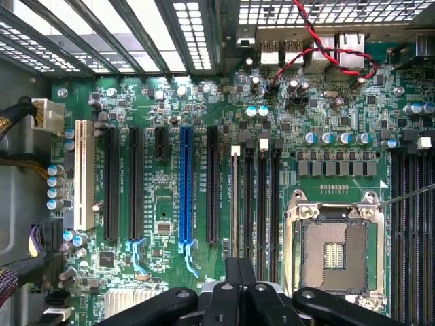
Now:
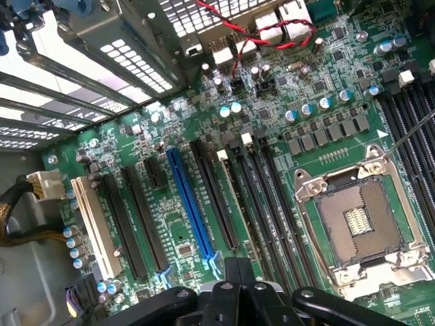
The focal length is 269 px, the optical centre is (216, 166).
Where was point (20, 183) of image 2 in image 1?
[27, 104]
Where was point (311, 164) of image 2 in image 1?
[311, 189]
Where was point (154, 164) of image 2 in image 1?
[164, 135]
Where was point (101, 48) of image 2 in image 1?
[174, 4]
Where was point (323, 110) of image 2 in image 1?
[340, 144]
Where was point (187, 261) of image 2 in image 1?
[161, 238]
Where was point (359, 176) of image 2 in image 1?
[350, 216]
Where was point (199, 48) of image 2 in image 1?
[252, 42]
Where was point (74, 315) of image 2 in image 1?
[34, 254]
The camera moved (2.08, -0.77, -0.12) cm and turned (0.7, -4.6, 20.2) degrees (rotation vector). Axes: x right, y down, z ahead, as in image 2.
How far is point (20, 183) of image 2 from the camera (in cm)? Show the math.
Same point in image 1: (27, 104)
Lens distortion: small
With the camera's turn undone = (27, 104) rotated by (-0.7, 4.6, -20.2) degrees = (49, 172)
Parallax in x = 49 - 20 = 29 px
Pixels from centre = 49 - 216 = -167 px
Depth = (focal length · move right - pixels from centre · move ahead) / parallax = (269 · 2.08 - (-167) · (-0.12)) / 29 = (559.52 - 20.04) / 29 = 539.48 / 29 = 18.6 cm
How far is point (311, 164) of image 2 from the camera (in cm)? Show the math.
Same point in image 1: (311, 189)
Lens distortion: small
With the camera's turn undone = (311, 189) rotated by (-0.7, 4.6, -20.2) degrees = (338, 154)
Parallax in x = 338 - 311 = 27 px
Pixels from centre = 338 - 216 = 122 px
Depth = (focal length · move right - pixels from centre · move ahead) / parallax = (269 · 2.08 - 122 · (-0.12)) / 27 = (559.52 - (-14.64)) / 27 = 574.16 / 27 = 21.3 cm
